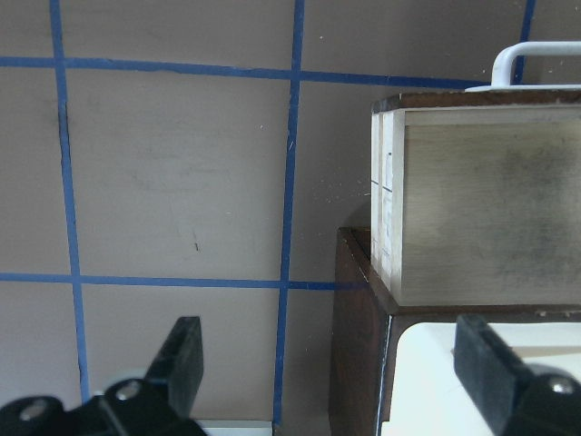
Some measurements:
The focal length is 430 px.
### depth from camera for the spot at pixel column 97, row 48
approximately 42.4 centimetres

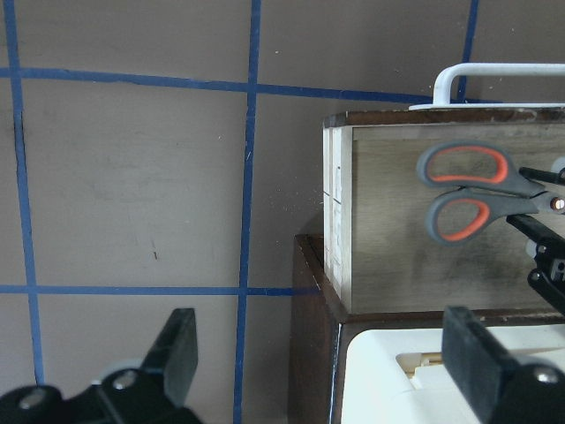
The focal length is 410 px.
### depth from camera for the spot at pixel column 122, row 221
approximately 46.0 centimetres

